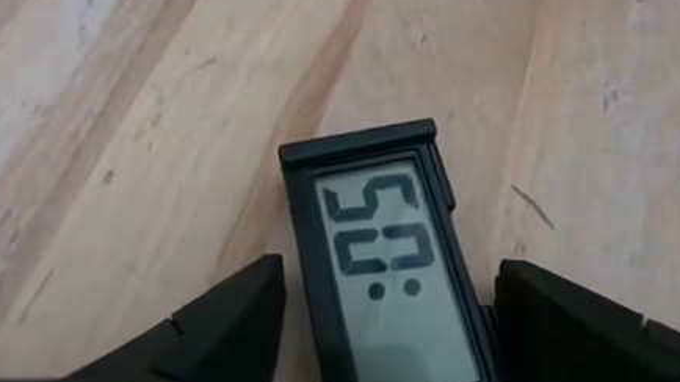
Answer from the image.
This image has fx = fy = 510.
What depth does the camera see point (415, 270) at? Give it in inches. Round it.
4 in

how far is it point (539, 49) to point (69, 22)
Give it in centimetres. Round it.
13 cm

